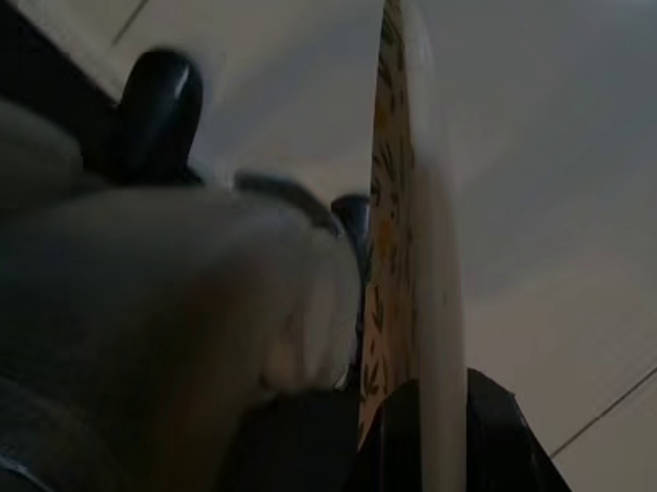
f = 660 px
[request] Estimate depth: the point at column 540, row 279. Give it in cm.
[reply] It's roughly 59.9 cm from the lens.
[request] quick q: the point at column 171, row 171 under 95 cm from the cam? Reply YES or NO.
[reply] YES
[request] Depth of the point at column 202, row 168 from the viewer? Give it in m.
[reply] 0.625 m or so.
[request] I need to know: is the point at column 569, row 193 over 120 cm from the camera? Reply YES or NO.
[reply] NO
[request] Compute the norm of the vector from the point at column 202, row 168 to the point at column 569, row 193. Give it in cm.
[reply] The distance is about 33.5 cm.
